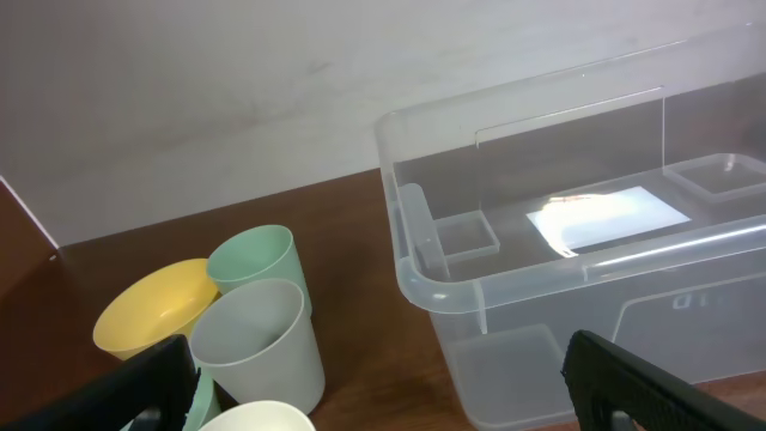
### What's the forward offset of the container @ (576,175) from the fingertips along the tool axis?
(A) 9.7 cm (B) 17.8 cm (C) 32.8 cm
(C)

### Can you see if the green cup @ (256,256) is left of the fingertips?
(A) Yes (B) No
(A)

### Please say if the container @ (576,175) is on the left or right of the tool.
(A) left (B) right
(B)

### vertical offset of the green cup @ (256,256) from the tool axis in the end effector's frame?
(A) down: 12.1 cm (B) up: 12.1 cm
(A)

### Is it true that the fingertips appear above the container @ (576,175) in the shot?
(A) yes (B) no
(B)

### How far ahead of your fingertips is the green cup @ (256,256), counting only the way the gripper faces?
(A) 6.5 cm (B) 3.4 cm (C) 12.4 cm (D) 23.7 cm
(D)

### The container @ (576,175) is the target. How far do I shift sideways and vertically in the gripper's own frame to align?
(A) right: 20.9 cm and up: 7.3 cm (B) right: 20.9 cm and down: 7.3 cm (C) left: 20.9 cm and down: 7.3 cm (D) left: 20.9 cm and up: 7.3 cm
(B)

